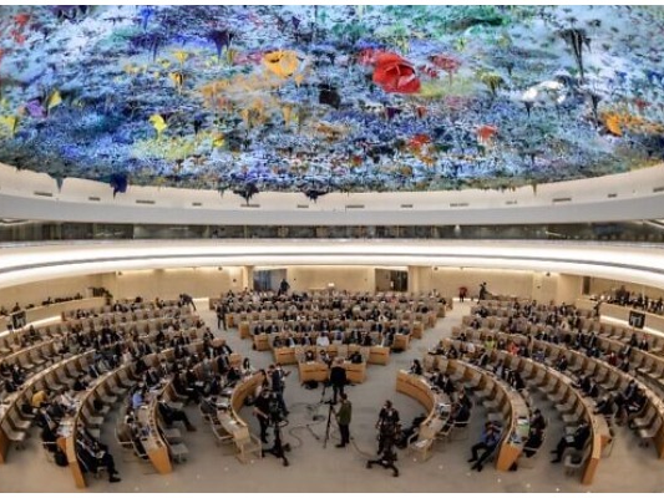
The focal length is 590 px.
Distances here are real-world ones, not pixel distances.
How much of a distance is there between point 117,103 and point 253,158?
7520 mm

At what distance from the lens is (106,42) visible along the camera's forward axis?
11322 millimetres

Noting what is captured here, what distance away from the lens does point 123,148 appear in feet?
62.8

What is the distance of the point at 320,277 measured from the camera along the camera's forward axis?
32.7m

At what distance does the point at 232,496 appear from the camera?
6.87 metres

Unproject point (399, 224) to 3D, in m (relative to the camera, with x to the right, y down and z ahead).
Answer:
(3.25, -1.17, 28.48)

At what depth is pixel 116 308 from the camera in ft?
74.9

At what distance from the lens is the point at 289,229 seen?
30.2 m

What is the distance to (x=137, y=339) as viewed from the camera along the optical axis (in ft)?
59.2

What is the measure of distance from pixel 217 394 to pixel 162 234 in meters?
15.4

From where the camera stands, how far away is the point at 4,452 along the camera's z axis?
10723mm

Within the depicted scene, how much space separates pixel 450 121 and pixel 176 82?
7.87 meters

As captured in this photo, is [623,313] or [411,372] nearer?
[411,372]

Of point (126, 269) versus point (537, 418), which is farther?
point (126, 269)

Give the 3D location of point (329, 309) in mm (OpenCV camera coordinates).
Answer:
(-101, 2451, 23906)

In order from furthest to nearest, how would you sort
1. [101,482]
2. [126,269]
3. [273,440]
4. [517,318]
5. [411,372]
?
[126,269], [517,318], [411,372], [273,440], [101,482]

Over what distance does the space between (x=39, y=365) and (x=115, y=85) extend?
7.87 meters

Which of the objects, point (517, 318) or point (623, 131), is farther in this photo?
point (517, 318)

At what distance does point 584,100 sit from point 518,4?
18.7 ft

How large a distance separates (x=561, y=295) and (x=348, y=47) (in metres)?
18.2

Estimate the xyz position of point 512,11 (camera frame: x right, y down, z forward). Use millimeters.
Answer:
(3105, -4079, 10143)

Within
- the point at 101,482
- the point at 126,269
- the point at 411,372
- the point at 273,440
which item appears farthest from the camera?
the point at 126,269

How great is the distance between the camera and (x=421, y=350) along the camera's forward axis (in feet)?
64.9
